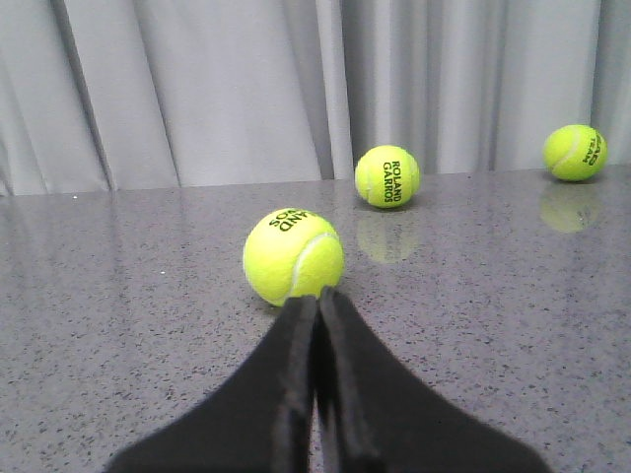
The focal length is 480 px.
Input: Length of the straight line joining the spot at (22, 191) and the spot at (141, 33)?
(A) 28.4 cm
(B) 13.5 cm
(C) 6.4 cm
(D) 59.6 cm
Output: A
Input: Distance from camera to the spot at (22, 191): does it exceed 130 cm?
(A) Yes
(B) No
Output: B
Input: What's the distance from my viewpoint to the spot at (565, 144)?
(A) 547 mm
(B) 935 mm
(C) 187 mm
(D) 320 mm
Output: A
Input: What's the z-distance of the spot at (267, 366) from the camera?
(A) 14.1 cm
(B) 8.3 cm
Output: B
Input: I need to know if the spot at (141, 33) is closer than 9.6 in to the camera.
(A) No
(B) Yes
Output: A
